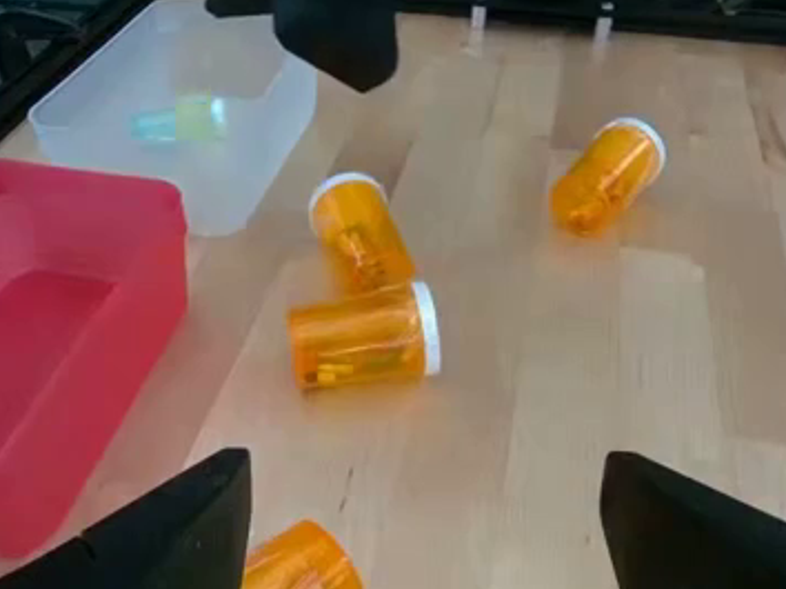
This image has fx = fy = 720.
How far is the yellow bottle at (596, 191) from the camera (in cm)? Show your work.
Actual size ≈ 8.0 cm
Endpoints: (567, 227), (650, 126)
Size in the image = √((650 − 567)² + (227 − 126)²) = 131 px
Distance from the camera = focal length × actual size ÷ size in the image = 720 × 8.0 ÷ 131 = 44.0 cm
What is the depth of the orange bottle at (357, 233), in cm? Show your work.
Actual size ≈ 4.1 cm
Endpoints: (324, 247), (392, 220)
Size in the image = √((392 − 324)² + (247 − 220)²) = 73 px
Distance from the camera = focal length × actual size ÷ size in the image = 720 × 4.1 ÷ 73 = 40.4 cm
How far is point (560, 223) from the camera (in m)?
0.442
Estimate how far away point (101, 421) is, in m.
0.321
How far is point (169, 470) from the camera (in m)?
0.326
